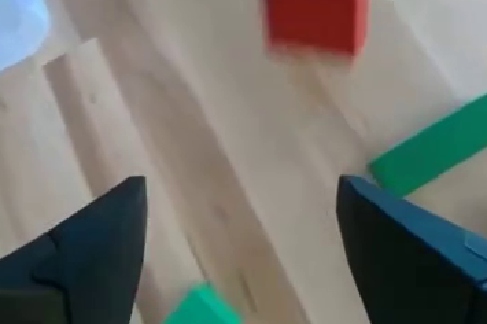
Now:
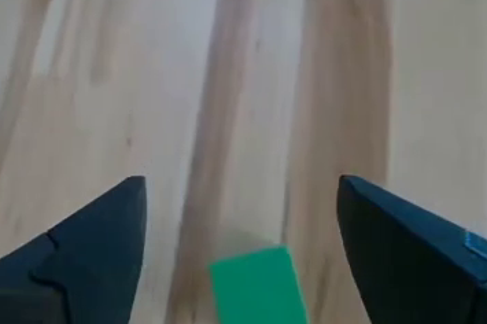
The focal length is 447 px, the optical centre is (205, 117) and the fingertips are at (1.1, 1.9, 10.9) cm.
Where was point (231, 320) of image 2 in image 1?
out of view
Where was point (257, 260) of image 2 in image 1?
[195, 295]
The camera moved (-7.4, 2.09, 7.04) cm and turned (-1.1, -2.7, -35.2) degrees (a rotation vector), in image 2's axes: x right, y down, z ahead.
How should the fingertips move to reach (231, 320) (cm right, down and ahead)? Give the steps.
Match in image 1: out of view, so can't triangulate
Estimated depth ≈ 15.8 cm
Right of the camera = (x - centre x) * depth / focal length = (231 - 205) * 15.8 / 447 = 0.9 cm
Down from the camera = (y - centre y) * depth / focal length = (320 - 117) * 15.8 / 447 = 7.2 cm
From the fingertips = (right, down, depth) - fingertips = (0.9, 7.2, 15.8) - (1.1, 1.9, 10.9) = (-0.2, 5.3, 4.9) cm
Would closing now pinch that exact spot? no
